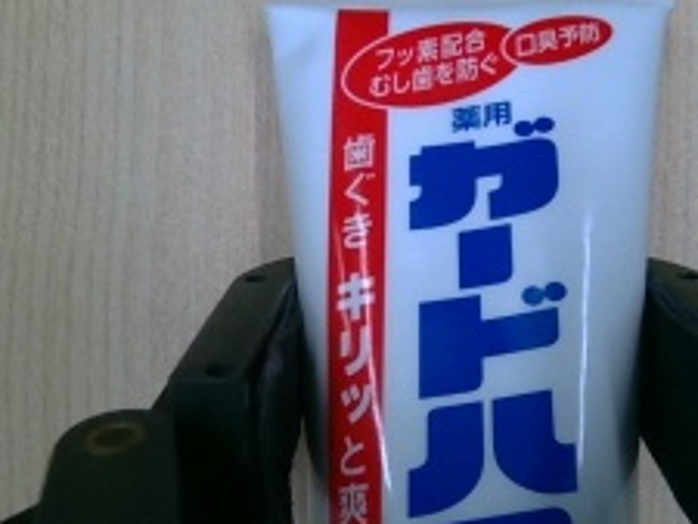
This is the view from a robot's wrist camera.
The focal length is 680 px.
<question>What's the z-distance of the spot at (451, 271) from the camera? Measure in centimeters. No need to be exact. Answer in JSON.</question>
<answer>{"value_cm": 9}</answer>
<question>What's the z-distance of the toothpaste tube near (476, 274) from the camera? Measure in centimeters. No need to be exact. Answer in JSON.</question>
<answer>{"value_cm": 9}</answer>
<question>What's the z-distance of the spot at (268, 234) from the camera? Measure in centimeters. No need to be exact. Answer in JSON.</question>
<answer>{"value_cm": 11}</answer>
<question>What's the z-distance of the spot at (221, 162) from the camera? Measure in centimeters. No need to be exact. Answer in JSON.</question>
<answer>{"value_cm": 11}</answer>
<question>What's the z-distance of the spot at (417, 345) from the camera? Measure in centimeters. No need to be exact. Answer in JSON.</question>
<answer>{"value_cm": 8}</answer>
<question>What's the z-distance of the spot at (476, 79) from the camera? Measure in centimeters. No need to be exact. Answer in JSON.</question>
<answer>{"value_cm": 9}</answer>
